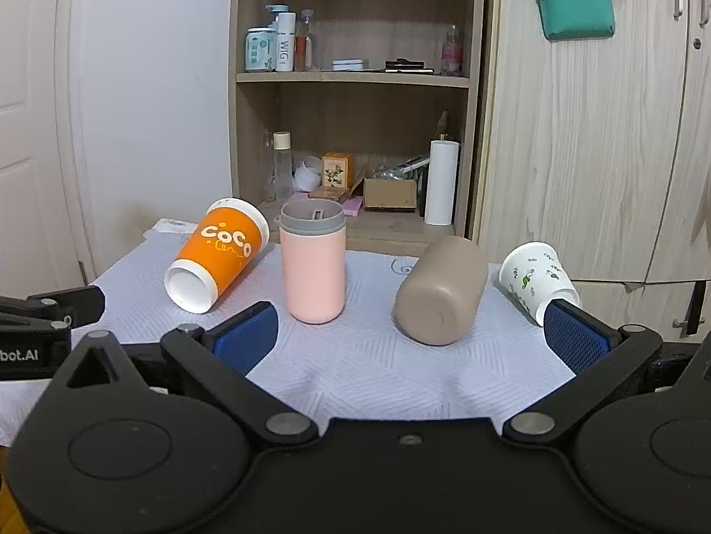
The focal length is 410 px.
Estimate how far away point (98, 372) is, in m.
0.066
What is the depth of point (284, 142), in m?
0.901
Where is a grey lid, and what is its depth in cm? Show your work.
Position in the image: (302, 215)
Edge pixels: (279, 217), (345, 217)
Apparent size = 345 - 279 = 66 px
True size ≈ 5.8 cm
Depth = focal length × true size / apparent size = 410 × 5.8 / 66 = 36.0 cm
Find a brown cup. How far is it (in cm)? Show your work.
Position in the image: (437, 301)
Edge pixels: (406, 278), (479, 302)
Apparent size = √((479 - 406)² + (302 - 278)²) = 77 px
True size ≈ 6.8 cm
Depth = focal length × true size / apparent size = 410 × 6.8 / 77 = 36.2 cm
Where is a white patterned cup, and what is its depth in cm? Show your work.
Position in the image: (533, 276)
Edge pixels: (512, 296), (563, 269)
Apparent size = √((563 - 512)² + (296 - 269)²) = 58 px
True size ≈ 6.1 cm
Depth = focal length × true size / apparent size = 410 × 6.1 / 58 = 43.1 cm
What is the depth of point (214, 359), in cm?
7.2
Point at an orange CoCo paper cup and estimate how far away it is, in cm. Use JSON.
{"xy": [234, 230], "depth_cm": 42.3}
